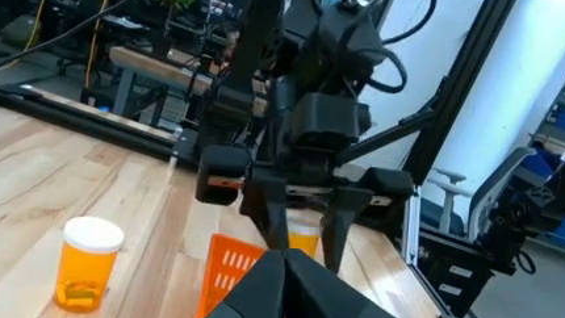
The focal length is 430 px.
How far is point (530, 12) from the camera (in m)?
3.258
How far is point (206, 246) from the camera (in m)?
0.527
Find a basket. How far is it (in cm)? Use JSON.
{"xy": [235, 255], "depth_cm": 42.3}
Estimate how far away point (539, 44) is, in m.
3.290
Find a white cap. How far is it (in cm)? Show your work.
Pixel: (95, 235)
Edge pixels: (65, 235), (124, 235)
Apparent size = 124 - 65 = 59 px
Physical size ≈ 4.3 cm
Depth = focal length × physical size / apparent size = 430 × 4.3 / 59 = 31.3 cm
